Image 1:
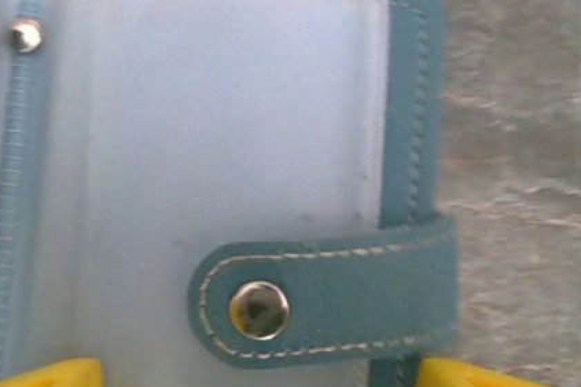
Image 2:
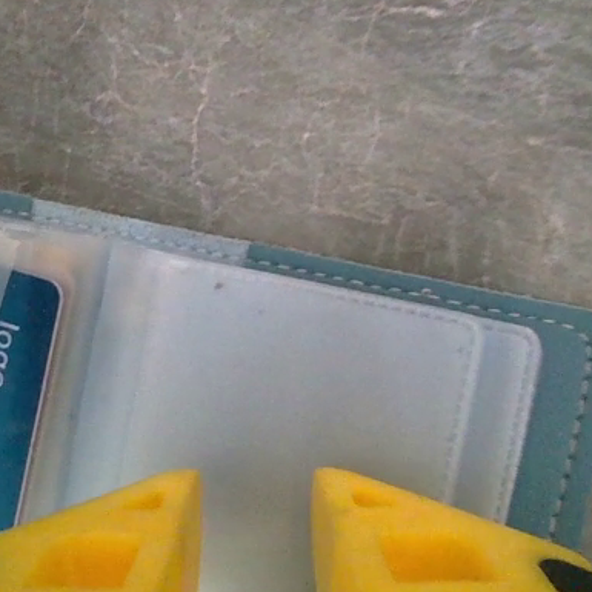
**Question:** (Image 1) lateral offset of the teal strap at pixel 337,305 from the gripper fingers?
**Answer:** Looks like 12 mm to the right.

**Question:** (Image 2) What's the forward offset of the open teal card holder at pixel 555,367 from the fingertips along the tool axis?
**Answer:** Roughly 7 mm ahead of the tips.

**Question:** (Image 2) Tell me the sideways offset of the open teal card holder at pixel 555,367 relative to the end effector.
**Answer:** Approximately 46 mm to the right.

